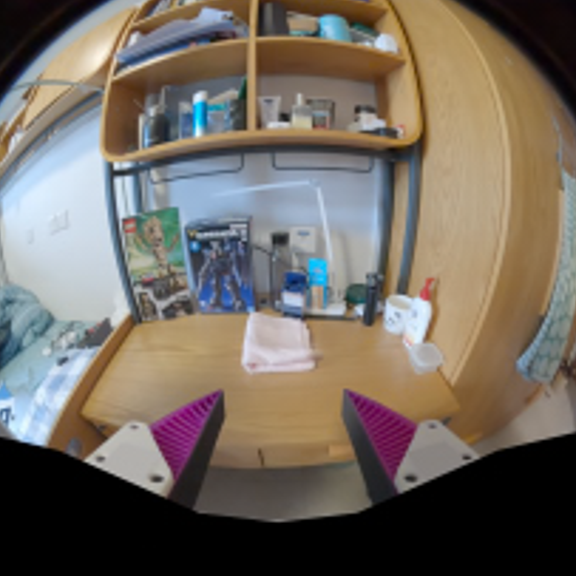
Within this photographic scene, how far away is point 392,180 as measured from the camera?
743 millimetres

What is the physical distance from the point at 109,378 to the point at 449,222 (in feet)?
3.174

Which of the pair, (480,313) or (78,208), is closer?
(480,313)

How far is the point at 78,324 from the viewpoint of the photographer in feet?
3.164

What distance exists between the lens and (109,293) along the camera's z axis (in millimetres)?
950

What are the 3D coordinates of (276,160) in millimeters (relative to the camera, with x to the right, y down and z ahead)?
(-35, -433, 762)

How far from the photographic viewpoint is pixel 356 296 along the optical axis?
2.763ft

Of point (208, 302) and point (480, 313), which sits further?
point (208, 302)

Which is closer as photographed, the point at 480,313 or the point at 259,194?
the point at 480,313

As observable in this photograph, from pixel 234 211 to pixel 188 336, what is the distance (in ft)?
1.481

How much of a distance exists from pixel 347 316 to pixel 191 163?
75.2 centimetres

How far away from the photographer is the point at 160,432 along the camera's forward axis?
0.292 ft

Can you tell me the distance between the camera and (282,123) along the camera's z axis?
1.621 feet

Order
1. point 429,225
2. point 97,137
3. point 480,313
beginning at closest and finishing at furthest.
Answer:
1. point 480,313
2. point 429,225
3. point 97,137

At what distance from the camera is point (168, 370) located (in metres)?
0.566

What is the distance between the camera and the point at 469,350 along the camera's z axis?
1.411 ft

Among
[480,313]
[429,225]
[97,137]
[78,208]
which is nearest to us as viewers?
[480,313]

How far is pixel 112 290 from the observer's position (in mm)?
943

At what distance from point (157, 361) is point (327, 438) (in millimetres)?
480

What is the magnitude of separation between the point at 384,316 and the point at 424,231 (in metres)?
0.314

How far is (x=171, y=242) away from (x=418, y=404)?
0.810 meters

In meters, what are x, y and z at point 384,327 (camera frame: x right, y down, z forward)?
(0.302, 0.121, 0.729)

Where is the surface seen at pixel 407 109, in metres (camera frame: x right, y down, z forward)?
(0.325, -0.483, 0.469)
